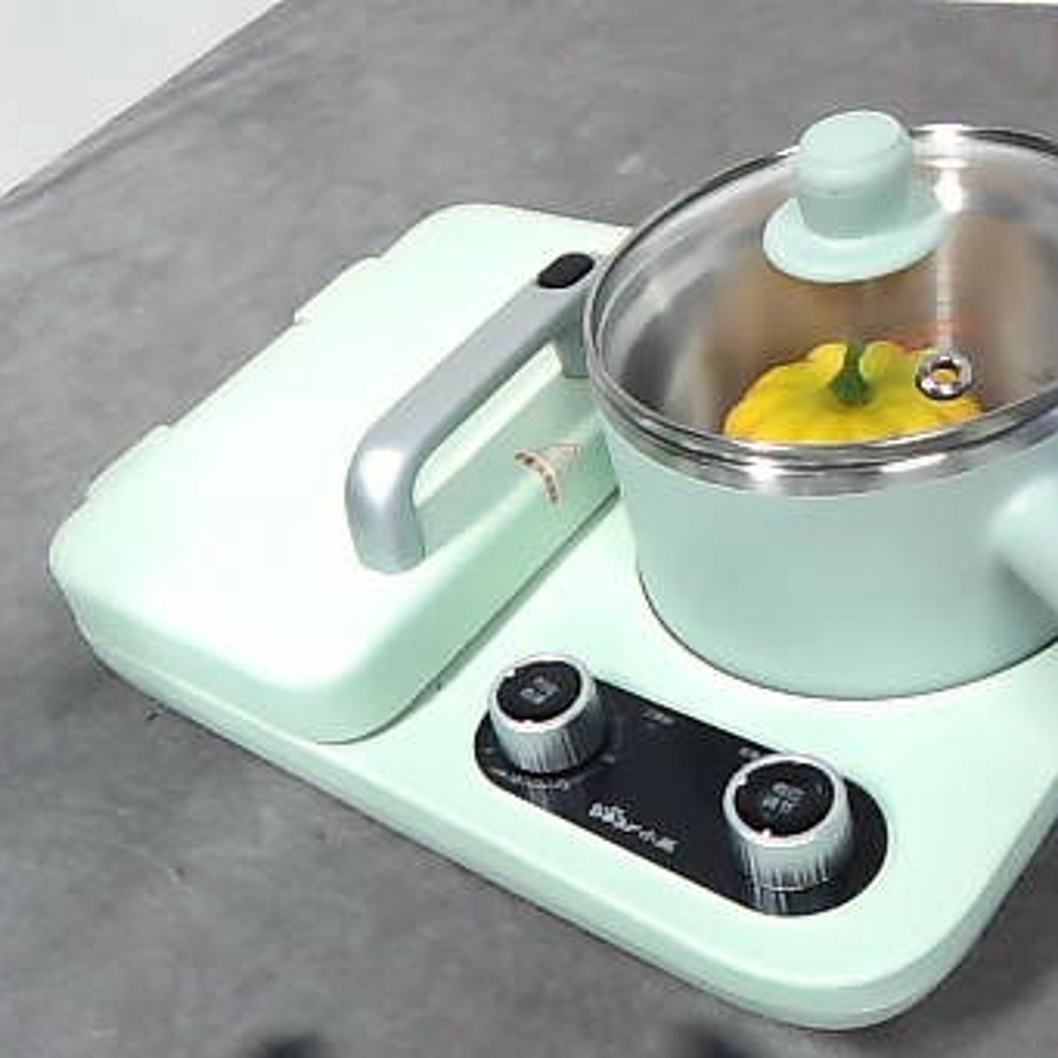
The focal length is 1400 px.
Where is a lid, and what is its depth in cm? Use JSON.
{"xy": [985, 249], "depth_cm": 40.3}
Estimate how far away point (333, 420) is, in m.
0.512
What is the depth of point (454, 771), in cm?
43.3
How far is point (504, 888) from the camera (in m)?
0.469
